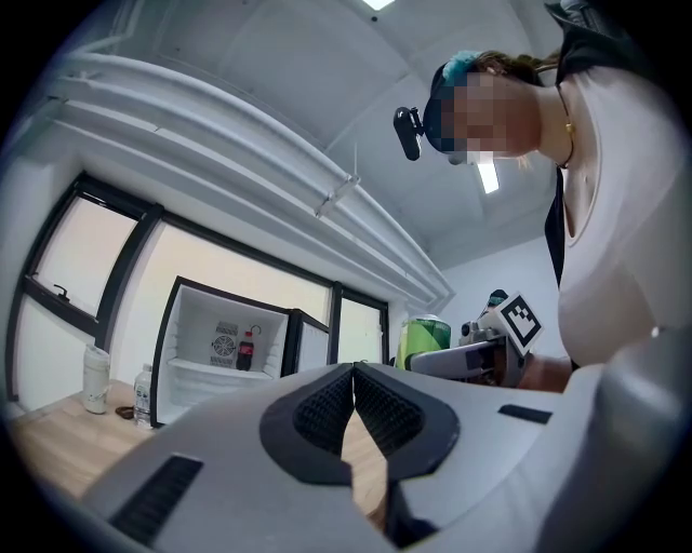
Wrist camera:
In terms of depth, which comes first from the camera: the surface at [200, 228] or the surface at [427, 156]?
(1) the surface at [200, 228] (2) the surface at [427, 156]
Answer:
1
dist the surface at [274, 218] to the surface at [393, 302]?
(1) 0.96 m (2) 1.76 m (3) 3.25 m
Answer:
2
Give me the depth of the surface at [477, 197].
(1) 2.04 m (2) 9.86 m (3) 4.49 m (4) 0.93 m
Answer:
1
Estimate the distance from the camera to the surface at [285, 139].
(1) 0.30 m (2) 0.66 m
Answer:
2
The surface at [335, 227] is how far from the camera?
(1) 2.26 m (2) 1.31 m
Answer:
2
